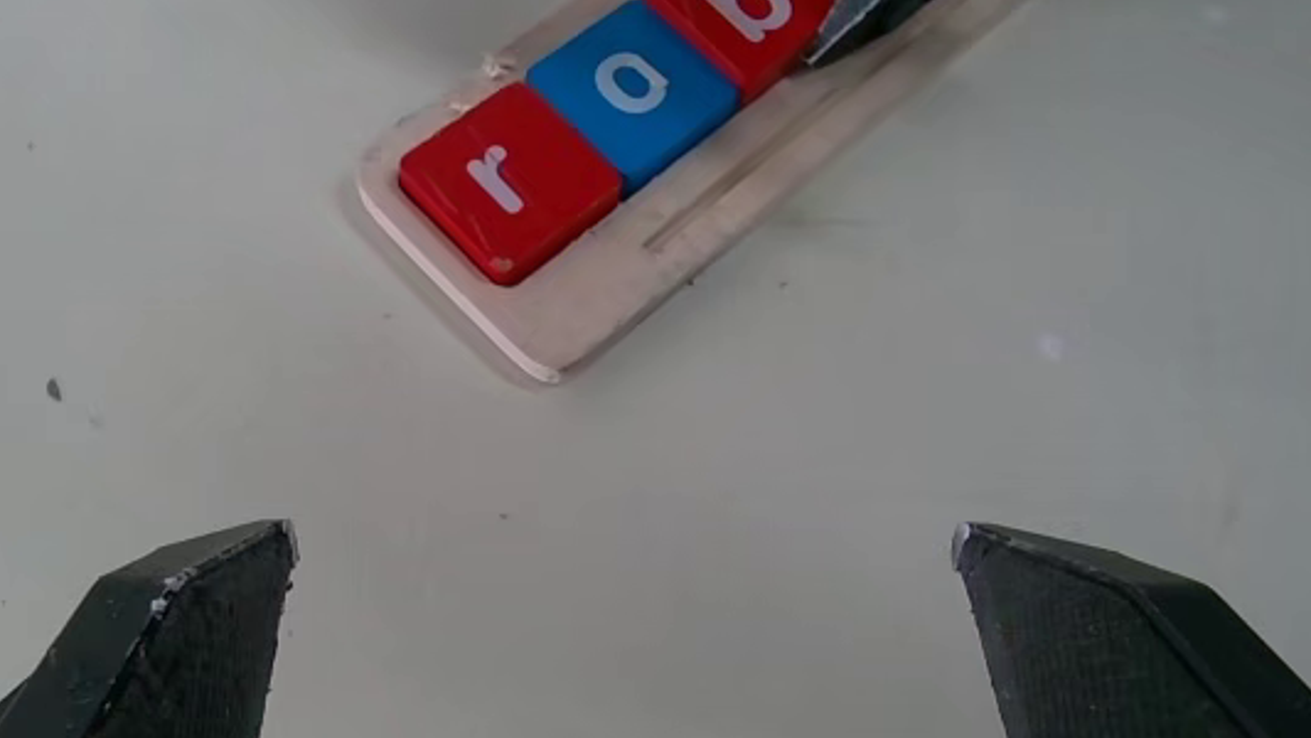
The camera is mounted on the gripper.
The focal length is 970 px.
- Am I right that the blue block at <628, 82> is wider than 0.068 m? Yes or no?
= no
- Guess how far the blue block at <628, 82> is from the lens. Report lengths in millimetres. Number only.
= 179
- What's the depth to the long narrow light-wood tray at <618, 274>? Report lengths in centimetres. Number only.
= 17.2
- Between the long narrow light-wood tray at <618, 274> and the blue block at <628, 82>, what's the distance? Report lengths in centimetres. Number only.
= 3.8
